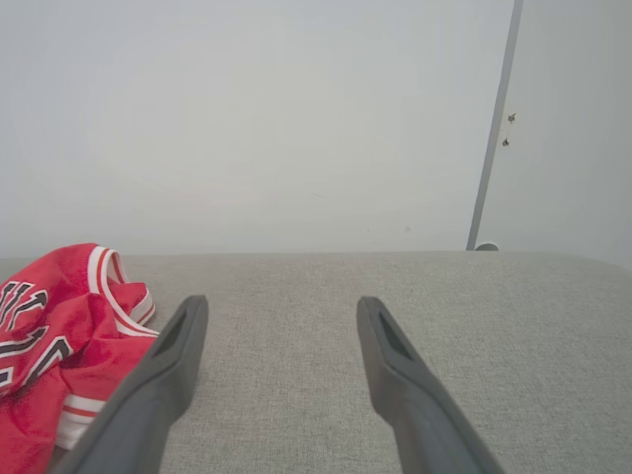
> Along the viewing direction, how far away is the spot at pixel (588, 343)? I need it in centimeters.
I'd say 31.9 cm.
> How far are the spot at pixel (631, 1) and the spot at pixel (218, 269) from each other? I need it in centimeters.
That's roughly 67.7 cm.
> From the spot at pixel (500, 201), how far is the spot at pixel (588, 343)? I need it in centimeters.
I'd say 41.9 cm.
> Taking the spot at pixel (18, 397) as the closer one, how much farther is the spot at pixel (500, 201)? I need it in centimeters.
About 49.7 cm further away.
